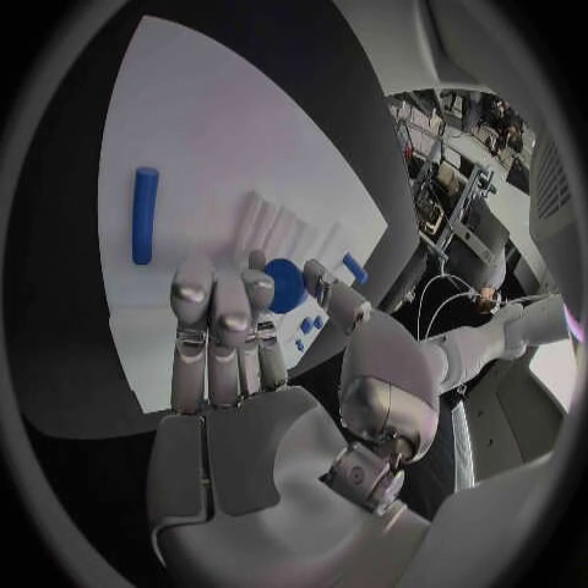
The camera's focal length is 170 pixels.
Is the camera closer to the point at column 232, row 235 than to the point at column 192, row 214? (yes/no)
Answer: no
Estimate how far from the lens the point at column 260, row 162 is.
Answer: roughly 0.107 m
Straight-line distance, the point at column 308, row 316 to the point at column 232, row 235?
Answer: roughly 0.202 m
